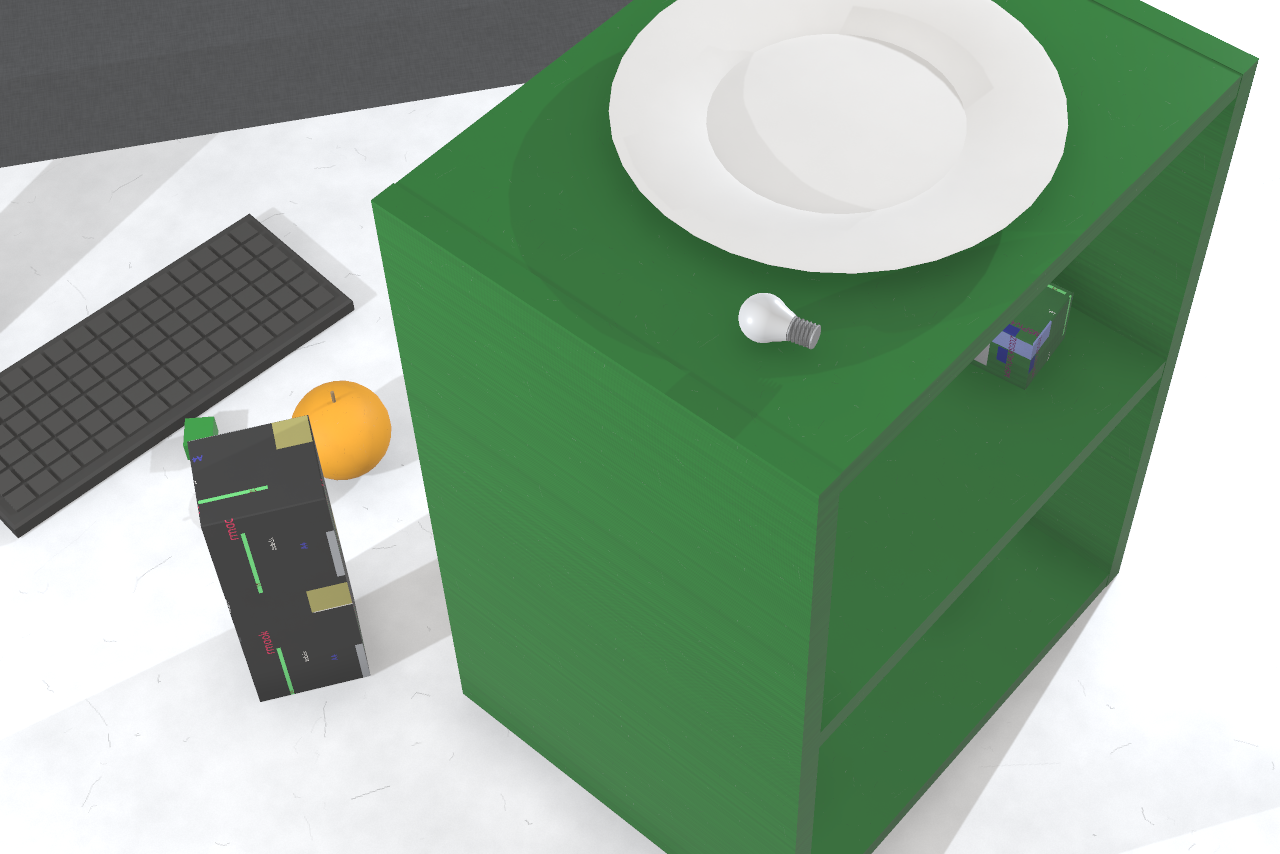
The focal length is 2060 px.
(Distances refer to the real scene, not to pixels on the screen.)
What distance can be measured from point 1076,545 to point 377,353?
0.530 meters

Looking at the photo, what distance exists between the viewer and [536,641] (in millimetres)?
1204

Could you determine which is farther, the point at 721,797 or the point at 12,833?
the point at 12,833

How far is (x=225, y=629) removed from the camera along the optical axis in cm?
138.9

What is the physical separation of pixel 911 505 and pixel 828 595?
0.205 m

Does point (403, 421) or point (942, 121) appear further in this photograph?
point (403, 421)

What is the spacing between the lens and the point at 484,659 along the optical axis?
1284 mm

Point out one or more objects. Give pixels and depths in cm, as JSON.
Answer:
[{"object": "keyboard", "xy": [152, 365], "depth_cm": 151.4}, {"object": "box", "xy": [278, 556], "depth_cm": 123.7}]

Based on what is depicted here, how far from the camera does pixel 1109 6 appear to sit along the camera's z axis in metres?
1.063

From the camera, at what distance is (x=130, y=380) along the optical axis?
1.505 meters

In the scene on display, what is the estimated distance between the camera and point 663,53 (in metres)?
1.033

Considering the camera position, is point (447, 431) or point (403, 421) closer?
point (447, 431)

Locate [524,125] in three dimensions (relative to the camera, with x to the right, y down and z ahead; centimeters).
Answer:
(-5.7, -15.0, 102.1)

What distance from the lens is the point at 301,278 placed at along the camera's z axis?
1563 mm

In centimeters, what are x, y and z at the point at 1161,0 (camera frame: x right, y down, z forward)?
(44.5, -36.4, 175.7)

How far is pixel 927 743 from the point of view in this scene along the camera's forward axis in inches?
51.29

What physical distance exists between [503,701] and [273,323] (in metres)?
0.387

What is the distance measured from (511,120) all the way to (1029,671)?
1.807 feet
